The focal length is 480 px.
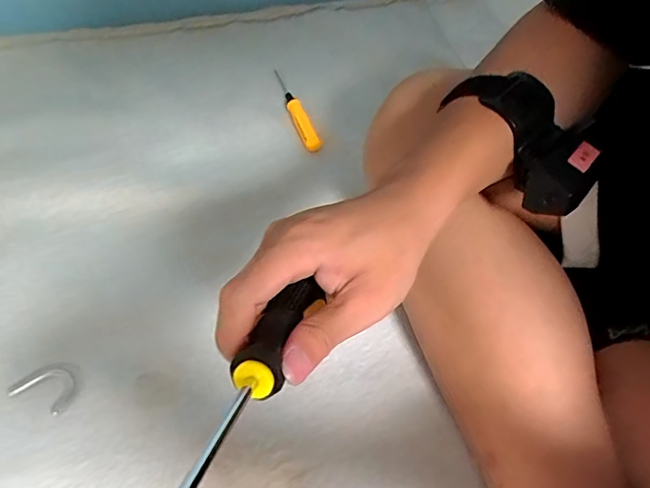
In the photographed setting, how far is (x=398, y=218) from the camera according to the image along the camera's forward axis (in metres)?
0.244

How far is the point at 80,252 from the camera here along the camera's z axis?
1.407 ft

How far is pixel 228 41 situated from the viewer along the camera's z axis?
22.60 inches

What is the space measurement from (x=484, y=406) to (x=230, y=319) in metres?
0.193

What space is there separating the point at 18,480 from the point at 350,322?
264mm

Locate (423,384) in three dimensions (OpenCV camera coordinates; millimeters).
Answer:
(73, 106, 362)

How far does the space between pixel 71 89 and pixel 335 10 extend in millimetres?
327

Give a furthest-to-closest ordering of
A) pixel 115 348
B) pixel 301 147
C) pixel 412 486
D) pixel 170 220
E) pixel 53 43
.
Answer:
pixel 53 43 → pixel 301 147 → pixel 170 220 → pixel 115 348 → pixel 412 486

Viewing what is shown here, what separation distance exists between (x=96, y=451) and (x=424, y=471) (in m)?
0.226

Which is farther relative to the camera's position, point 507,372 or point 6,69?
point 6,69

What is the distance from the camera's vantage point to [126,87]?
54.2cm

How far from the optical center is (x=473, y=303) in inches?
12.90

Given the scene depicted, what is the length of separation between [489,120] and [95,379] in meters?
0.334

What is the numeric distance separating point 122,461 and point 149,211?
0.721 feet

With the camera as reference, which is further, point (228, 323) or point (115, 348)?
point (115, 348)

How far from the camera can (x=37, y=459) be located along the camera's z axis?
0.329 m

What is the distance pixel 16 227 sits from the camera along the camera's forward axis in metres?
0.440

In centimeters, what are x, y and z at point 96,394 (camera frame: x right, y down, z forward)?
(-16.9, 11.1, 35.8)

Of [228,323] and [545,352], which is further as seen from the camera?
[545,352]

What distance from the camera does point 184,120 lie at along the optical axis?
52.1 cm

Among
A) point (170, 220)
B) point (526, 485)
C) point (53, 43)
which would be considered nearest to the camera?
point (526, 485)

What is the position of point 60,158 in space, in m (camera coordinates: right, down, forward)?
(-0.264, -0.085, 0.480)

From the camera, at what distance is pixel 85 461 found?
32.8 cm
